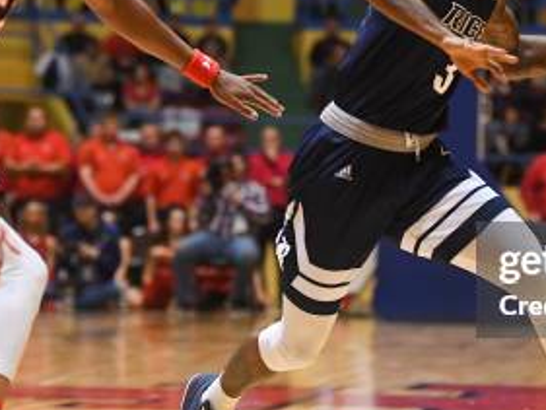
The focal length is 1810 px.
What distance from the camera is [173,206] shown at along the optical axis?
17.2m

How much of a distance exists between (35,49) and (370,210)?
49.7ft

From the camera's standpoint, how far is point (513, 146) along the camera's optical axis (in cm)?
1860

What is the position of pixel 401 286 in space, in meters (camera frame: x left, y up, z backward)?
(-1.15, -0.74, -16.31)

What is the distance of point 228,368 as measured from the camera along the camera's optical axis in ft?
22.5

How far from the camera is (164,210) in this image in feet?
56.6

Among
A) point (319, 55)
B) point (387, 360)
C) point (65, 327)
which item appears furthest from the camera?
point (319, 55)

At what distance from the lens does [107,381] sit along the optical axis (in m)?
10.9

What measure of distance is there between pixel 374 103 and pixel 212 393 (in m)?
1.25

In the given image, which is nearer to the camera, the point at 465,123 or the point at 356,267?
the point at 356,267

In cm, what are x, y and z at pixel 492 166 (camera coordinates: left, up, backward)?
(-223, 39, -1830)

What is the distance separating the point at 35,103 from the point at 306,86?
10.7ft

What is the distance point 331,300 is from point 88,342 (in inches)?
287

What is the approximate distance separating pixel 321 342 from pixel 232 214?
9.85 metres

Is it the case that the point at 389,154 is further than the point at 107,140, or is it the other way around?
the point at 107,140

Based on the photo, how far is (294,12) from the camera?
73.7 ft

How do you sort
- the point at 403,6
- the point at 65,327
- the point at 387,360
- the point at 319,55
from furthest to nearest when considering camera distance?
the point at 319,55 > the point at 65,327 > the point at 387,360 > the point at 403,6

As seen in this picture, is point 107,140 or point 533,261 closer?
point 533,261

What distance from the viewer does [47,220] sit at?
17.2 m

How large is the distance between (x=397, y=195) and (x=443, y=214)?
185 millimetres

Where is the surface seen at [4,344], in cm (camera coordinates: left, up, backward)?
(74, -39, -508)

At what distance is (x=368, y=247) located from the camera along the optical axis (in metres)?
6.57

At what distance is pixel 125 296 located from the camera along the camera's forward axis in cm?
1726
